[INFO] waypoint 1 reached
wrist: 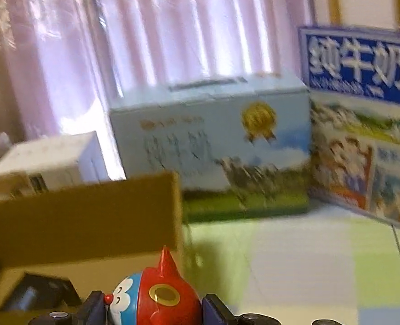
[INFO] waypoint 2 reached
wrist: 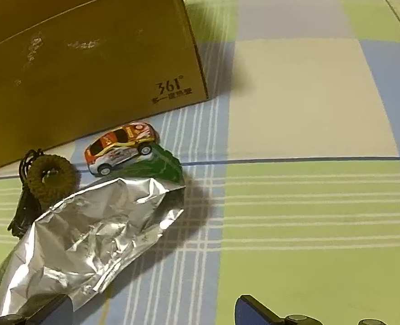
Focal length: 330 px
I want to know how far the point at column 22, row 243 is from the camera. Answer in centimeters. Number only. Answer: 20.0
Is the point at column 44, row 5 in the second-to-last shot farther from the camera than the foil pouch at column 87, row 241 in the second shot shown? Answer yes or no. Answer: Yes
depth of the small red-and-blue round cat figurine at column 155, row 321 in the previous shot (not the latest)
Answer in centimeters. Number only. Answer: 11.3
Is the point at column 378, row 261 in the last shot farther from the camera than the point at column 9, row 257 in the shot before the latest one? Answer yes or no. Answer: No
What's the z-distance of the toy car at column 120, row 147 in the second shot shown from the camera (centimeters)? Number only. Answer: 27.5
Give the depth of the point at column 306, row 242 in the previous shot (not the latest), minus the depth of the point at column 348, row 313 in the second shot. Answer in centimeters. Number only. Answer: 27.5
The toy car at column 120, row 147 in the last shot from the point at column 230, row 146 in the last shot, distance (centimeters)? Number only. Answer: 8.9
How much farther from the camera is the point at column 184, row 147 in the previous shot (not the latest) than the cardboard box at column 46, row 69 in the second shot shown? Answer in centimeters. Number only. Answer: 22.1
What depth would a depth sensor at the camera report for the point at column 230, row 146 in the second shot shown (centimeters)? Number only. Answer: 27.8
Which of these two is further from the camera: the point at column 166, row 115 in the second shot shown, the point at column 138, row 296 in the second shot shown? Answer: point at column 166, row 115 in the second shot shown
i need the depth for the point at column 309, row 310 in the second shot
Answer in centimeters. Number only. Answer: 18.7
